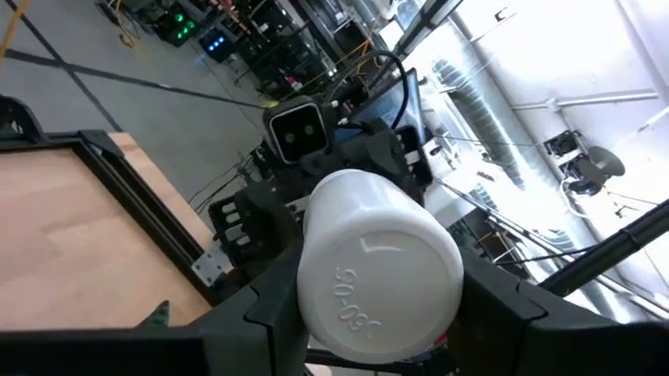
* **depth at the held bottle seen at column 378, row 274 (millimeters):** 77
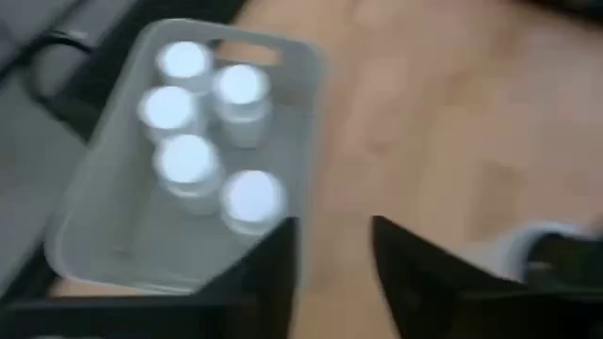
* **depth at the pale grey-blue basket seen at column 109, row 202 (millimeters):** 199
